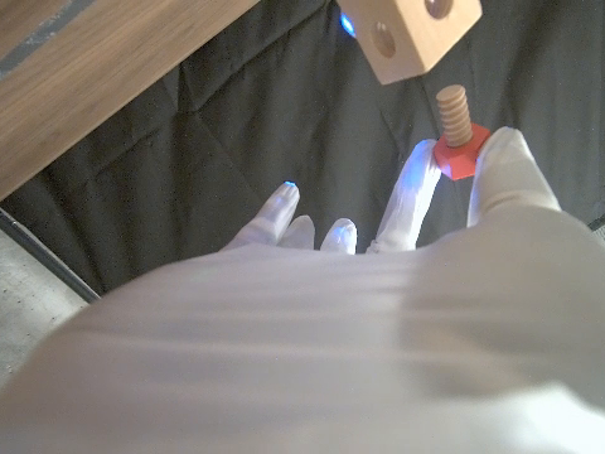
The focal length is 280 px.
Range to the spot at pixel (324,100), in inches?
20.3

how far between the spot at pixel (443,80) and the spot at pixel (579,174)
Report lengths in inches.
17.7

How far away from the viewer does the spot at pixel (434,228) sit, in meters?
0.633

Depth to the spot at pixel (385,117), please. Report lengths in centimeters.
53.4

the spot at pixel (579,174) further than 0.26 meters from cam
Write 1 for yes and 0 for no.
1

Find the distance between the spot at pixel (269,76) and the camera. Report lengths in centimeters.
50.1

